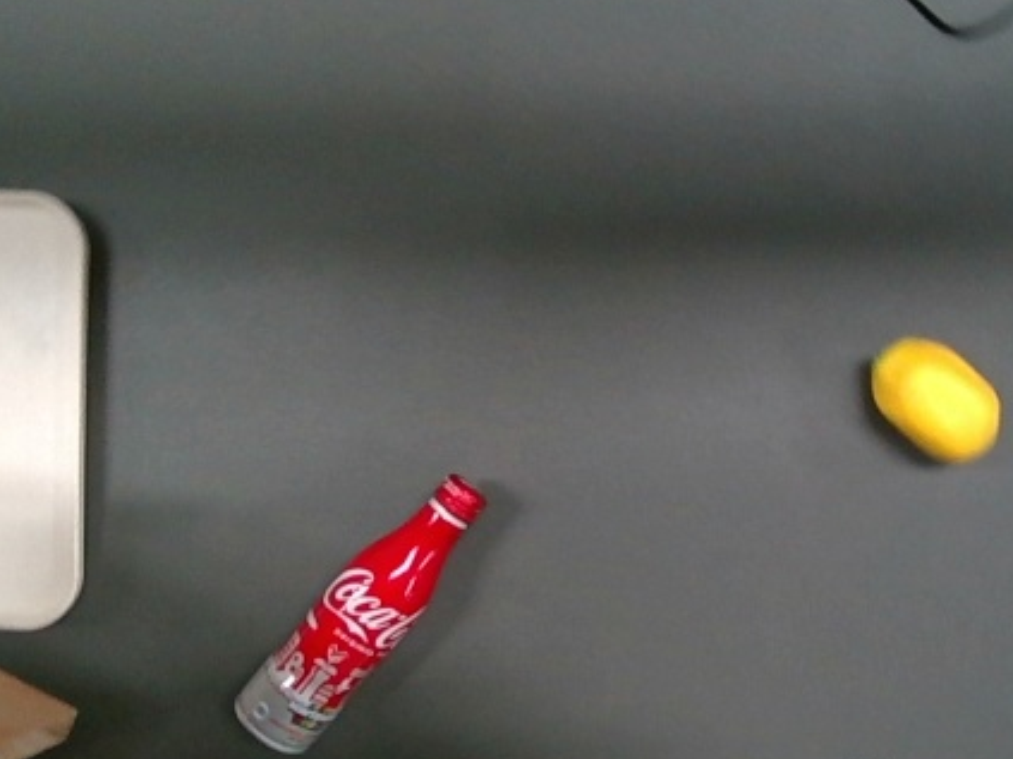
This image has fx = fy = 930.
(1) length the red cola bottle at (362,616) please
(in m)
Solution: 0.196
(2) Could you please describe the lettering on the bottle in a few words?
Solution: White flowing script lettering
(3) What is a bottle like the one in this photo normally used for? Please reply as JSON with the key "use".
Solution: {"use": "holding a drink"}
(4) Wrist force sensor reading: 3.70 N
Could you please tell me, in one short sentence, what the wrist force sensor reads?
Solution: The wrist force sensor reads 3.70 N.
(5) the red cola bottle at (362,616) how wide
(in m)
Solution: 0.052
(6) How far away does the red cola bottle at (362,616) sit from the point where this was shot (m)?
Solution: 0.528
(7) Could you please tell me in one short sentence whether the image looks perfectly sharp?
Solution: No, the image looks somewhat soft and slightly blurry.
